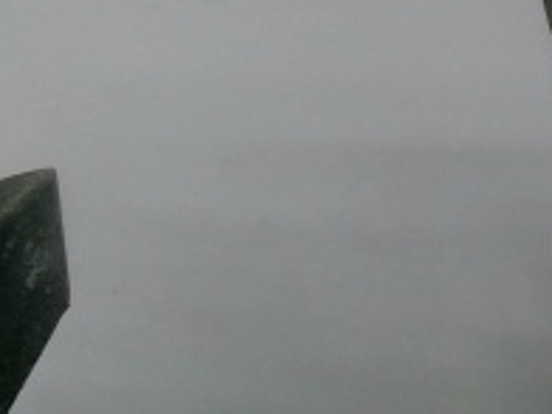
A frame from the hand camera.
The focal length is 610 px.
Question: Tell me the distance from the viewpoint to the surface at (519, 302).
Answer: About 0.118 metres.

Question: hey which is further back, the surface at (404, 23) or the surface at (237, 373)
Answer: The surface at (404, 23).

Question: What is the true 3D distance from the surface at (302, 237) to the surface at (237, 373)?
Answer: About 0.032 metres.

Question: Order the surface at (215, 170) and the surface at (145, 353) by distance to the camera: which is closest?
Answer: The surface at (145, 353).

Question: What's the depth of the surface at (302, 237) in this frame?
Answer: About 0.136 metres.

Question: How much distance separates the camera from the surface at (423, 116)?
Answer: About 0.149 metres.

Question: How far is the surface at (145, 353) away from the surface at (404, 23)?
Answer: About 0.112 metres.

